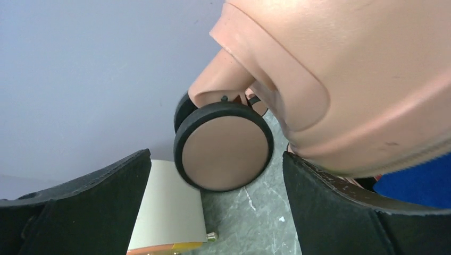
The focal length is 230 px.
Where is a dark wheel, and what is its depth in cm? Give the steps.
Location: (224, 142)
Opposite edges: (176, 166), (268, 127)
Size in the image = sqrt((268 - 176)**2 + (166 - 127)**2) = 100 px
Actual size ~ 5.9 cm
Depth = focal length * actual size / size in the image = 230 * 5.9 / 100 = 13.6 cm
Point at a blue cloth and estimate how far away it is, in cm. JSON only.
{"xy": [417, 185], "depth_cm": 28.9}
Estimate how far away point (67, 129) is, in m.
0.459
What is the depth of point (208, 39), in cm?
43.7
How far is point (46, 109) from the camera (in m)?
0.414
